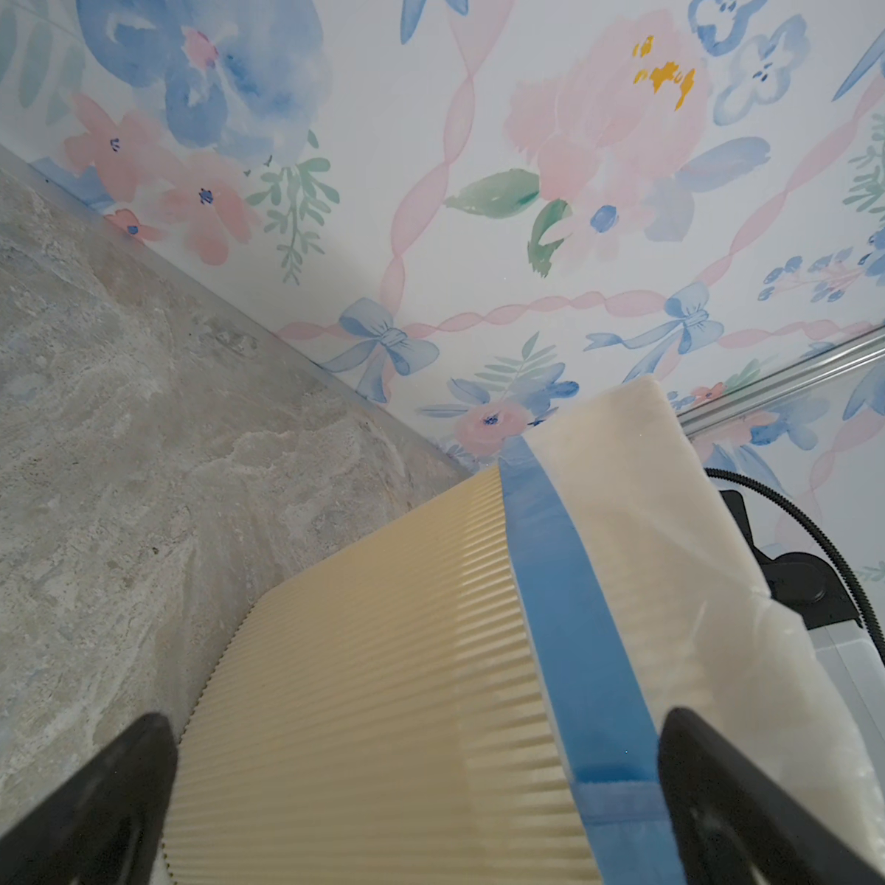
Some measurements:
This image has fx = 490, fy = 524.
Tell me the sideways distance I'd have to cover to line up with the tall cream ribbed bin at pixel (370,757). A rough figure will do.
Left: 2 centimeters
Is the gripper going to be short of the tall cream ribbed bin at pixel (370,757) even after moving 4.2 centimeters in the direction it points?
Yep
